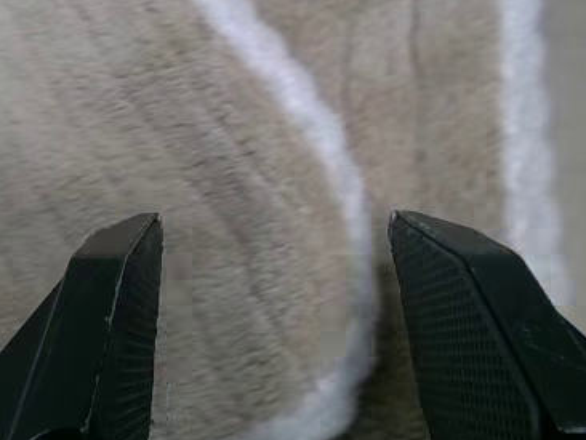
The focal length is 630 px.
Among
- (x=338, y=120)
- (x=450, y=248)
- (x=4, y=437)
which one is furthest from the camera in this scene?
(x=338, y=120)

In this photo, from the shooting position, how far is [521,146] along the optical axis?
107 mm

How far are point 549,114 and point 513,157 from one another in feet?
0.033

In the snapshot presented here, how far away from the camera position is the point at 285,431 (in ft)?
0.303

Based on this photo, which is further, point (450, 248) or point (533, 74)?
point (533, 74)

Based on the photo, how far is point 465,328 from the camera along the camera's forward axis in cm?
7.8

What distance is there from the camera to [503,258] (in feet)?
0.267

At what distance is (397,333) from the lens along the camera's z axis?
3.84 inches

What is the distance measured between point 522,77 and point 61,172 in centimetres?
8.1

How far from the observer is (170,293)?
100 mm

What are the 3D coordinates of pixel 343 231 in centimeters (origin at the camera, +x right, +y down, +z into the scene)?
(0.8, 0.2, 10.3)

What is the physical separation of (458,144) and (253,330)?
4.5 centimetres

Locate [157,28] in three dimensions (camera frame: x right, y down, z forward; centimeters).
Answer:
(-2.5, -3.6, 11.4)

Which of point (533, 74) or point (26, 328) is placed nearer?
point (26, 328)

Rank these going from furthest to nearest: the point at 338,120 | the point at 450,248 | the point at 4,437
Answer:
the point at 338,120 > the point at 450,248 > the point at 4,437

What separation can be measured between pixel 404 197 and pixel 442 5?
0.117 feet

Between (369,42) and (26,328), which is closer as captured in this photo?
(26,328)

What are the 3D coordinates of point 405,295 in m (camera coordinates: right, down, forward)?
(0.017, 0.011, 0.099)

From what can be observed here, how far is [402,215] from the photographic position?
4.04 inches

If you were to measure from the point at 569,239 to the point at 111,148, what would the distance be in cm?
7.7

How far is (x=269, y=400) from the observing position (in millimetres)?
93

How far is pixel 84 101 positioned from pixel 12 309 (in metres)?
0.039

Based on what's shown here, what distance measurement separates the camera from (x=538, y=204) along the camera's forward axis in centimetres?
10.5
